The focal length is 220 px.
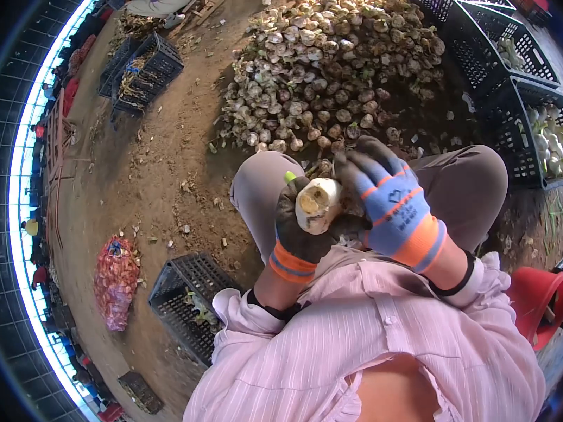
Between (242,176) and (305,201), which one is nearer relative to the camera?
(305,201)

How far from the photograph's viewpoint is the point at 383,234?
18.9 cm

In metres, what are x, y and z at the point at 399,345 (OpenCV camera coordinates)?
(0.101, 0.119, 0.141)

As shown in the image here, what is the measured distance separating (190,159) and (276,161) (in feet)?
2.327

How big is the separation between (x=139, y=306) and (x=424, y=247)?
60.53 inches

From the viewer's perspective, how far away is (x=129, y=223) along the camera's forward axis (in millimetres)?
1109

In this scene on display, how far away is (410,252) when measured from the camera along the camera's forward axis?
18.2 cm

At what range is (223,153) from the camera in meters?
0.848

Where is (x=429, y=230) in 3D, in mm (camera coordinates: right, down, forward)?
(149, 20, 180)

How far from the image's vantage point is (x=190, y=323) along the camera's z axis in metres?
0.789

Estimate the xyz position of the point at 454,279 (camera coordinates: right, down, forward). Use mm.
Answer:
(199, 82, 181)

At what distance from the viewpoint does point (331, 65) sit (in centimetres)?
60.9

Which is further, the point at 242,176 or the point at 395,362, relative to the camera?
the point at 242,176

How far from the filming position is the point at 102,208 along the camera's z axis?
4.060ft

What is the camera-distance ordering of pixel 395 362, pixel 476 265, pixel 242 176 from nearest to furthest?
pixel 395 362
pixel 476 265
pixel 242 176

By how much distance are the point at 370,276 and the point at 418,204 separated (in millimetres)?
156

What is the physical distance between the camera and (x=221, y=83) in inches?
33.81

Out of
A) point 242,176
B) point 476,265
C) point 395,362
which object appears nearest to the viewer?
point 395,362

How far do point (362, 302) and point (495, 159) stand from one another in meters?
0.304

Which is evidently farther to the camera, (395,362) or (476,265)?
(476,265)

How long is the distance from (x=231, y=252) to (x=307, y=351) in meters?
0.702

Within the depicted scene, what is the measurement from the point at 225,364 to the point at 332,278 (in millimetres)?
218

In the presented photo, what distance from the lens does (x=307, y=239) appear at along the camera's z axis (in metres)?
0.264
